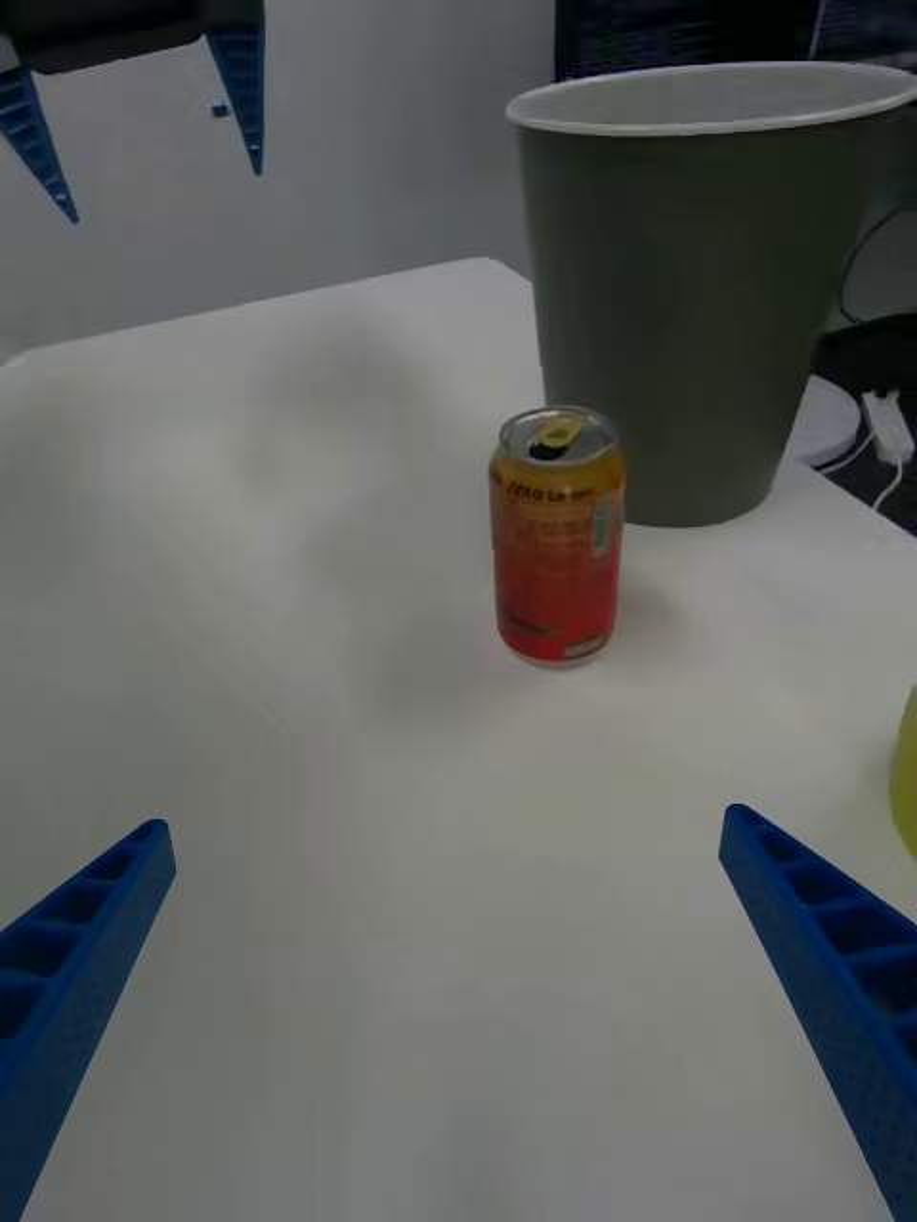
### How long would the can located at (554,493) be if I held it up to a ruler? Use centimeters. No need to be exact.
13 centimeters

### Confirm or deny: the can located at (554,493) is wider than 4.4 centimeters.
yes

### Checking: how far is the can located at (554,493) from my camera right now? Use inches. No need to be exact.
13 inches

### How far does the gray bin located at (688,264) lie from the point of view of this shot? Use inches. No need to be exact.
15 inches

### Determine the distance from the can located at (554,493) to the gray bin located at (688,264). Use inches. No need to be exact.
6 inches

